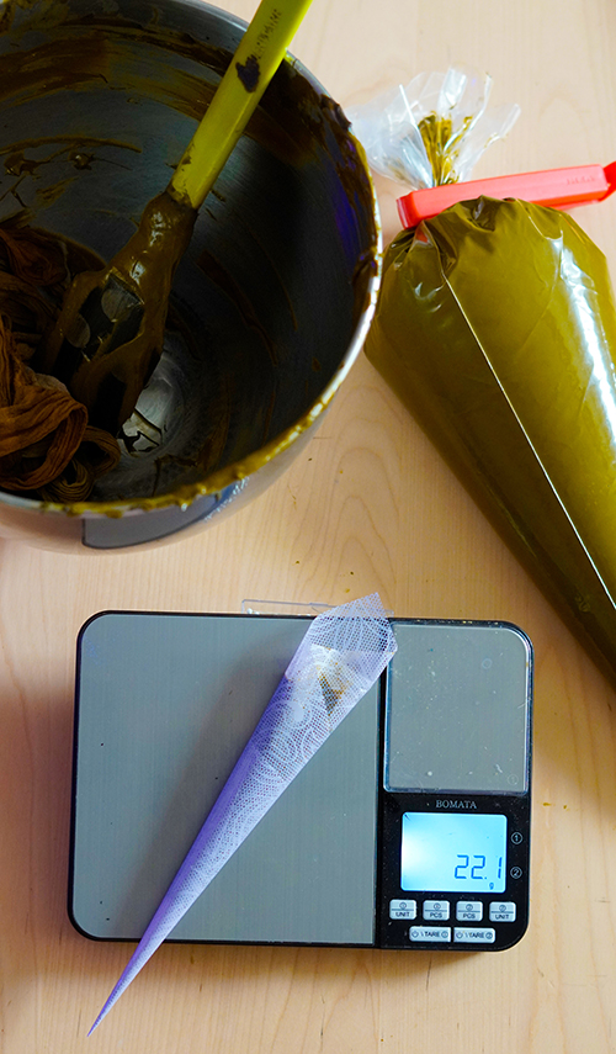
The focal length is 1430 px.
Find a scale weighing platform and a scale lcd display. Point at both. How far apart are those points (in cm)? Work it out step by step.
Scale weighing platform: at (339, 819), depth: about 62.2 cm
Scale lcd display: at (453, 852), depth: about 62.9 cm
Difference across the image: about 5.3 cm
Depth difference = 62.9 - 62.2 = 0.7 cm
Total distance = sqrt(difference across the image^2 + depth difference^2) = sqrt(5.3^2 + 0.7^2) = 5.3 cm
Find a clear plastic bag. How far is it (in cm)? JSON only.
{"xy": [431, 127], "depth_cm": 67.6}
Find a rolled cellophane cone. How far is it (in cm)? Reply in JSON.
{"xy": [277, 753], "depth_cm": 60.9}
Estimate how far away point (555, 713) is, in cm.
66.4
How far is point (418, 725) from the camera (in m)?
0.63
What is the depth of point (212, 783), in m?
0.62
